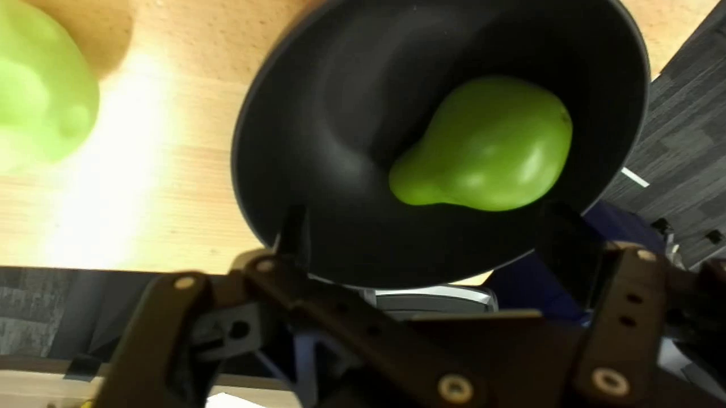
Of the spot at pixel [457, 120] and the spot at pixel [269, 320], the lower depth value goes to the spot at pixel [269, 320].
The spot at pixel [269, 320] lies at a distance from the spot at pixel [233, 297] of about 0.5 inches.
Relative to the camera, the spot at pixel [222, 48] sits at a depth of 7.5 inches.
Between the spot at pixel [482, 97] and the spot at pixel [222, 48], the distance is 4.7 inches.
The photo places the spot at pixel [482, 97] at a depth of 7.3 inches.
The camera sees the spot at pixel [233, 297] at a depth of 4.3 inches.
Between the spot at pixel [304, 369] and the spot at pixel [525, 43], the nearer to the camera turns out to be the spot at pixel [304, 369].
